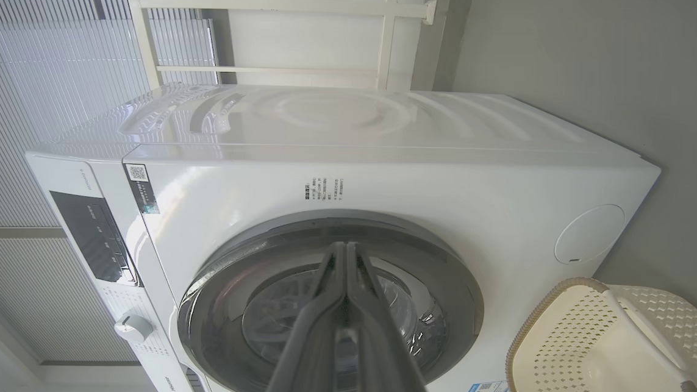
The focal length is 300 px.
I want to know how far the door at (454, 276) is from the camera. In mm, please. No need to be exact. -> 390 mm.
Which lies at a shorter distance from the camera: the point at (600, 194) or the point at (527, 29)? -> The point at (600, 194).
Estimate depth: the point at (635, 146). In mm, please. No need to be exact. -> 432 mm.
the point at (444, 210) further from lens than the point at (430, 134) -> No.
